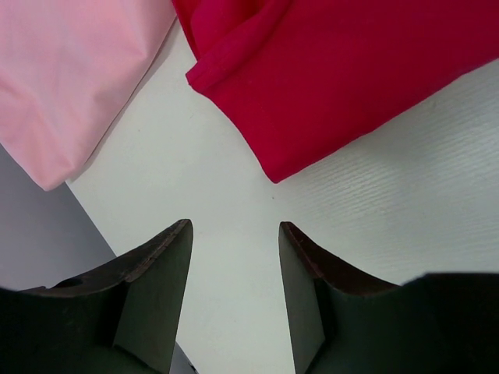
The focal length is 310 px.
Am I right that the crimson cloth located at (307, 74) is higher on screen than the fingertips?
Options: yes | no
yes
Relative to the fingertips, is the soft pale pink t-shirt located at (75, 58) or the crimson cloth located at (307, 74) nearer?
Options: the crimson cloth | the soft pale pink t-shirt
the crimson cloth
